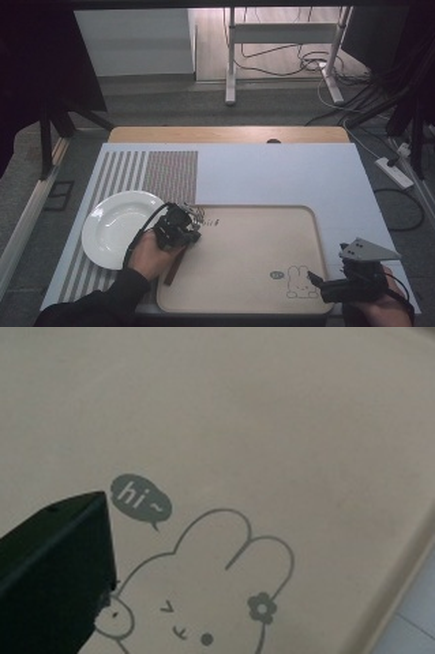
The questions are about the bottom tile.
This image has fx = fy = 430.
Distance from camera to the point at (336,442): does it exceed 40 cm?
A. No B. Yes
A

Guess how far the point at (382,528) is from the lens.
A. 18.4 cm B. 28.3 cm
A

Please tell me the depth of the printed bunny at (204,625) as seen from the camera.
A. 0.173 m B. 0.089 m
A

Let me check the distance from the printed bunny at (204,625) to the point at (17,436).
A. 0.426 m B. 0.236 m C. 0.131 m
C

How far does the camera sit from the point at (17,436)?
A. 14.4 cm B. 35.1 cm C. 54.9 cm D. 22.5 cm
D

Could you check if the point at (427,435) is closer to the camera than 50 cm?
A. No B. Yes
B

